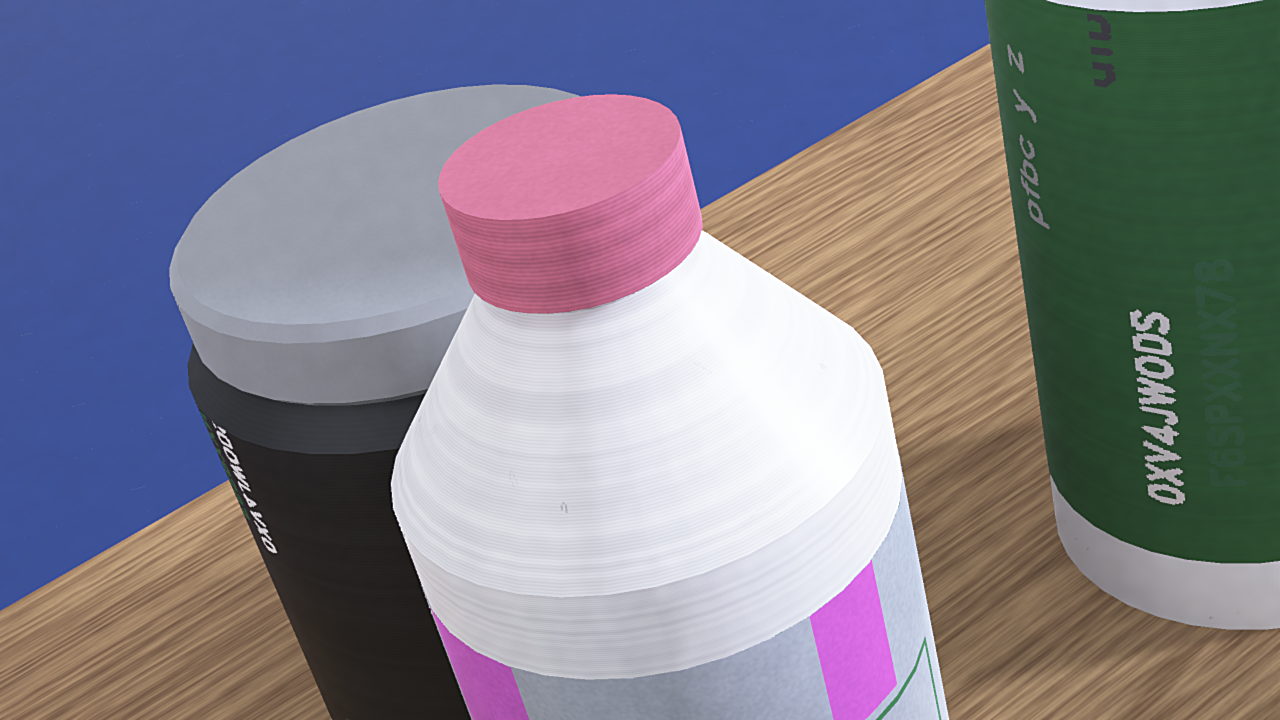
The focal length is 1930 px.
Prompt: Tell me the distance between the camera and pixel (119, 43). Use mm. No need to be exact. Format: JSON
Response: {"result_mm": 3568}

Prompt: What's the depth to pixel (1244, 619) (mm)? No need to be exact. Format: JSON
Response: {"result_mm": 329}

Prompt: How far is the bottle at (651, 455) away from pixel (1244, 619) (mm)? No need to be exact. Format: JSON
Response: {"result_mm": 147}

Prompt: distance from camera to the bottle at (651, 455) (mm)? No need to be exact. Format: JSON
Response: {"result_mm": 228}

Prompt: From where the camera is, is pixel (420, 626) the more distant one compared to pixel (897, 655)? Format: JSON
Response: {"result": true}

Prompt: Please estimate how far pixel (737, 302) lies from pixel (586, 561). Use mm. No need to be exact. Format: JSON
Response: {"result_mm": 37}

